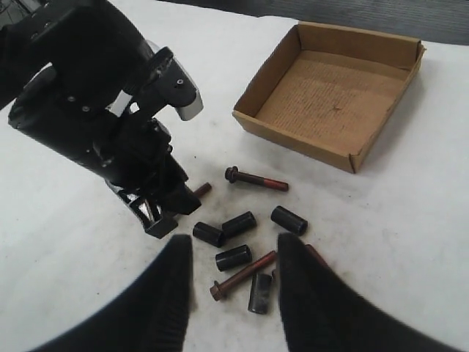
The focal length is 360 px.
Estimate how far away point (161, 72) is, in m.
0.280
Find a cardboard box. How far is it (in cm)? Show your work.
Pixel: (293, 135)
Edge pixels: (290, 148), (361, 30)
Size in the image = sqrt((361 - 290)^2 + (148 - 30)^2) = 138 px
Actual size ≈ 15.7 cm
Depth = focal length * actual size / size in the image = 360 * 15.7 / 138 = 41.0 cm
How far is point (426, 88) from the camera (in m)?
0.391
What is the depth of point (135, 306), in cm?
7.5
